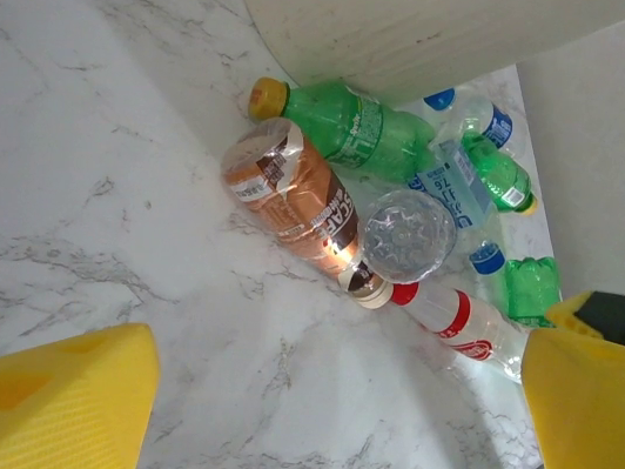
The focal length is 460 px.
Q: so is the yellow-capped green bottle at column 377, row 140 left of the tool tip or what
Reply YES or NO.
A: NO
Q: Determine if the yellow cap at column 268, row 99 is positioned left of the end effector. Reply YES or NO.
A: YES
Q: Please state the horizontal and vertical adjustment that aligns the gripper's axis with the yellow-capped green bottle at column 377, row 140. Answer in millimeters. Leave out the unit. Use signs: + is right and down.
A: (27, 58)
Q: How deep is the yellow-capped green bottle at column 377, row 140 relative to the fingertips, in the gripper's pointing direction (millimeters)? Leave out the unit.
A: 265
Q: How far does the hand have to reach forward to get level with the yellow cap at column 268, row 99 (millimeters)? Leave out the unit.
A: 247
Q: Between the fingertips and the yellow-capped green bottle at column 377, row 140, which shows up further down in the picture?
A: the fingertips
